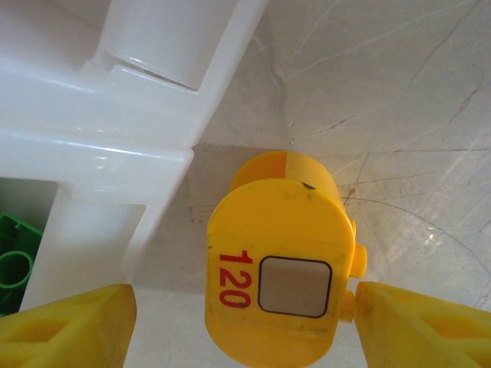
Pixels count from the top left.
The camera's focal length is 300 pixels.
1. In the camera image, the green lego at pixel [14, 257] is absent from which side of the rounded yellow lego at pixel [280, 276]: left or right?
right
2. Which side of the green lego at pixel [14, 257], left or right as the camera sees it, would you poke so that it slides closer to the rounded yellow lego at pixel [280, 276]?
left
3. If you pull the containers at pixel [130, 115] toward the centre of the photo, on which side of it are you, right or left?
right
